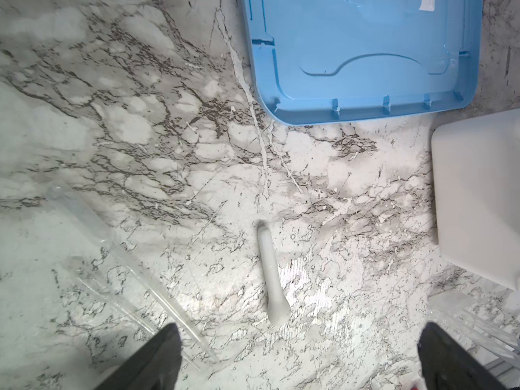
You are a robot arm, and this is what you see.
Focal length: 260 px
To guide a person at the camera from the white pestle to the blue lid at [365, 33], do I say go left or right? right
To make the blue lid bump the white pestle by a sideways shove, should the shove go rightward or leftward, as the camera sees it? leftward
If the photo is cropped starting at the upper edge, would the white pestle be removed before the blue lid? no
